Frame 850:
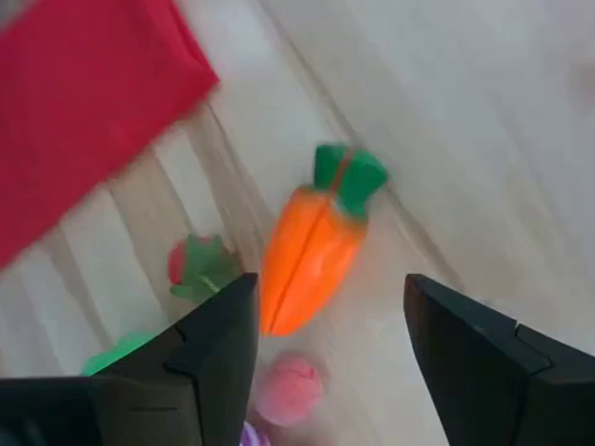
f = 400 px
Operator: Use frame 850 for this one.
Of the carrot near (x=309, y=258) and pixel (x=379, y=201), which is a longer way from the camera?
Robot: pixel (x=379, y=201)
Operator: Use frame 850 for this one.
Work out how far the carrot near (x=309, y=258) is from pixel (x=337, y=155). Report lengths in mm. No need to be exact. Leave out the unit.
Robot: 43
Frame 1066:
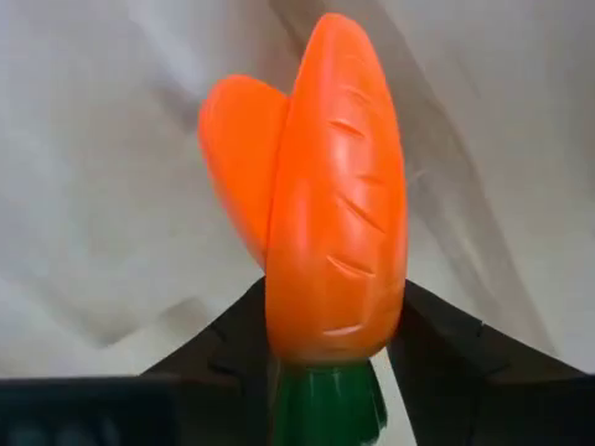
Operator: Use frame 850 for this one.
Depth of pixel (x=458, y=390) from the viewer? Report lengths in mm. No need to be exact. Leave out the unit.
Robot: 78
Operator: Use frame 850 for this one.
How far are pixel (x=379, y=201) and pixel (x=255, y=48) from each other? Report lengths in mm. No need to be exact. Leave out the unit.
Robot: 110
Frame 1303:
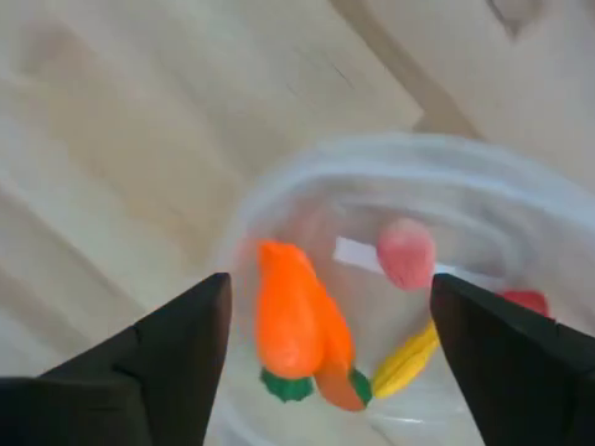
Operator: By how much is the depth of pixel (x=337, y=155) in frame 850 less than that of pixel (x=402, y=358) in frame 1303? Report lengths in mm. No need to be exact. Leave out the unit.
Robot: 34
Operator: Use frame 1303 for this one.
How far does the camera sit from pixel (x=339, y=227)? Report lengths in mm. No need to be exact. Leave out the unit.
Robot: 198
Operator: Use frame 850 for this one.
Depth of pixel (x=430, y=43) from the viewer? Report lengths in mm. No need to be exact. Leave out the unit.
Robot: 186
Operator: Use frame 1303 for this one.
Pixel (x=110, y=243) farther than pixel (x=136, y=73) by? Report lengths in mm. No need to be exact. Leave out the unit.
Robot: 34
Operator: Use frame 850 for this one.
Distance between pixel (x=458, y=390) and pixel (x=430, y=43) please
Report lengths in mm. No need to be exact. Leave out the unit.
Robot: 162
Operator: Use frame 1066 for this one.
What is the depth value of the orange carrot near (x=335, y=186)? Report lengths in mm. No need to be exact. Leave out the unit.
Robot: 75
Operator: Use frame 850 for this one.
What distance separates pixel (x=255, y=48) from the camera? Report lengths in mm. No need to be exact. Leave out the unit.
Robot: 222
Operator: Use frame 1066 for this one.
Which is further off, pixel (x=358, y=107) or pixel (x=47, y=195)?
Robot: pixel (x=47, y=195)
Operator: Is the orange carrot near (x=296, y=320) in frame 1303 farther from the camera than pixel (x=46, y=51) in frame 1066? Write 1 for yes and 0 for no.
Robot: 1
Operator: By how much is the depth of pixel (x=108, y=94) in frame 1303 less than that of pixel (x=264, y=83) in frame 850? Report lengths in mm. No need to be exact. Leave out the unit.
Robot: 31
